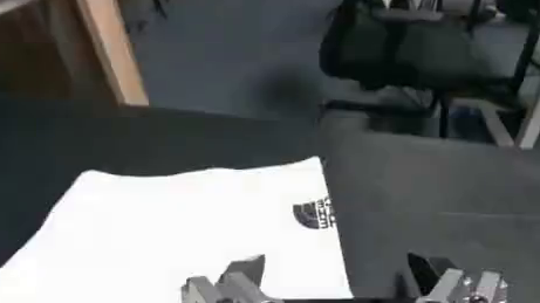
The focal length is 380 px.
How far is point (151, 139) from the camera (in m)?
0.330
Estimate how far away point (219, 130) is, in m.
0.341
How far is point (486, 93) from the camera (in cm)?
216.2
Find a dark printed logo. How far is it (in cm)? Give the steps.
Location: (313, 213)
Opposite edges: (297, 219), (332, 211)
Apparent size = sqrt((332 - 297)**2 + (219 - 211)**2) = 36 px
True size ~ 2.5 cm
Depth = focal length * true size / apparent size = 380 * 2.5 / 36 = 26.4 cm
